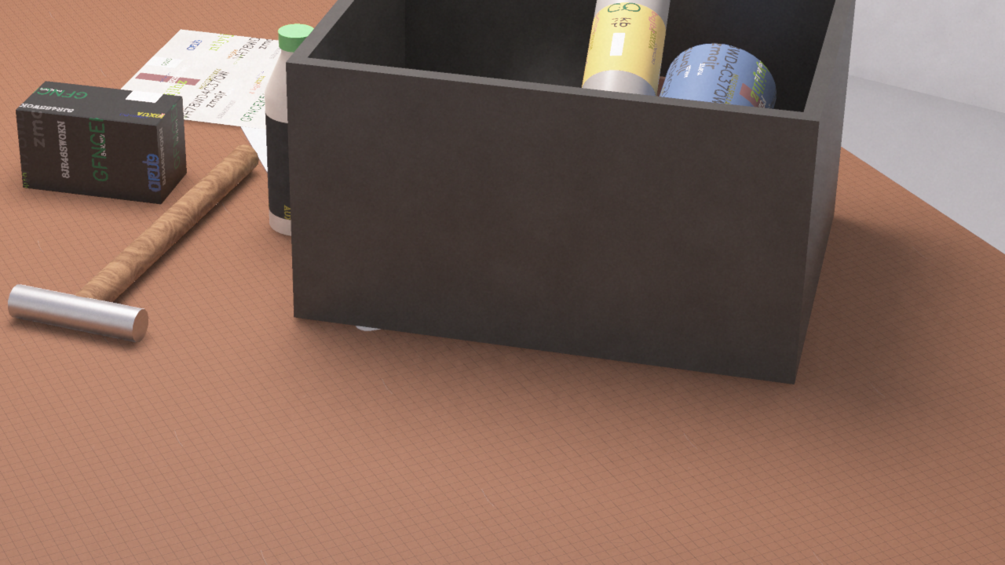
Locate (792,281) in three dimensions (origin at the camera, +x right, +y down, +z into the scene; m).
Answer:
(0.216, -0.001, 1.639)

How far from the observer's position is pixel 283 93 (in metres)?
1.82

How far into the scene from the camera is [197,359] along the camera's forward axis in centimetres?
170.1

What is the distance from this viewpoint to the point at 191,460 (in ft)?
5.17

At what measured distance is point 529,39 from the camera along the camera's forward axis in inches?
75.29

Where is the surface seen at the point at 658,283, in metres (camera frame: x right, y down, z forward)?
(0.118, 0.001, 1.666)

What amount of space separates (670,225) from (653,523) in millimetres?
243

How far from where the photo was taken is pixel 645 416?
1640mm

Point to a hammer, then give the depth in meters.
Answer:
[131, 263], 1.789 meters

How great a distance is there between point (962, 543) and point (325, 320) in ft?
1.77

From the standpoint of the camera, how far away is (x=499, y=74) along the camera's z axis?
1935 millimetres

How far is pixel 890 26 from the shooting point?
4525mm

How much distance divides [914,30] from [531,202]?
2.99 meters

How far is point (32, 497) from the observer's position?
5.027 feet

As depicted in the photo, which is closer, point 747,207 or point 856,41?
point 747,207

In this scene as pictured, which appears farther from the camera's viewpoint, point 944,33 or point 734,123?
point 944,33

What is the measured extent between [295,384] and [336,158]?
0.17m
